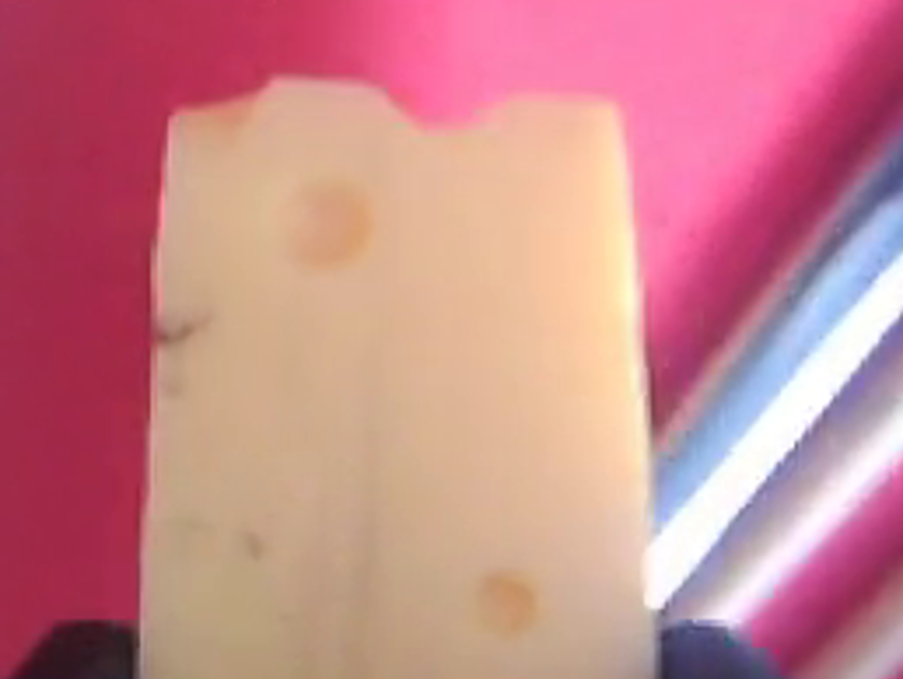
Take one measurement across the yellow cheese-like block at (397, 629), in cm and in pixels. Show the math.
Physical size: about 3.1 cm
Edges: (141, 629), (652, 629)
Size in the image = 652 - 141 = 511 px
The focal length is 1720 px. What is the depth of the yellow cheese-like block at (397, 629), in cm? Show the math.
Depth = focal length * physical size / size in the image = 1720 * 3.1 / 511 = 10.4 cm
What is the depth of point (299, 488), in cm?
10.7
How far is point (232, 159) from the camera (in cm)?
11.4
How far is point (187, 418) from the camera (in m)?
0.108
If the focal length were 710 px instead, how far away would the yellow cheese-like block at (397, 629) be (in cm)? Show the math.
Depth = focal length * physical size / size in the image = 710 * 3.1 / 511 = 4.3 cm
